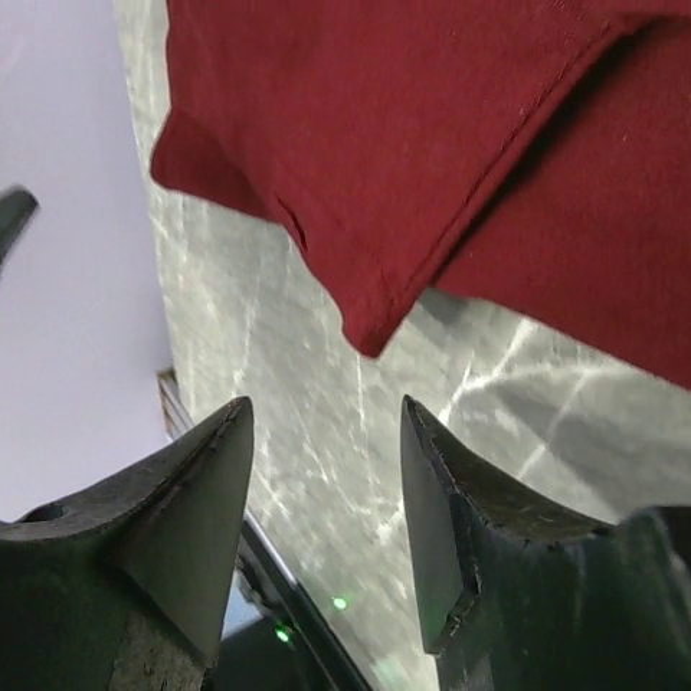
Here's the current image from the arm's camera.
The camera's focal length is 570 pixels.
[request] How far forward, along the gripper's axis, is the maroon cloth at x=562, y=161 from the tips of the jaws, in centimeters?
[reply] Approximately 1.6 centimeters.
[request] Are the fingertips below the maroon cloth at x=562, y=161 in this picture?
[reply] Yes.
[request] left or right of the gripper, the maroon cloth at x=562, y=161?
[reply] Right!
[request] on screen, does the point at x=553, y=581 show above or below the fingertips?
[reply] Below.
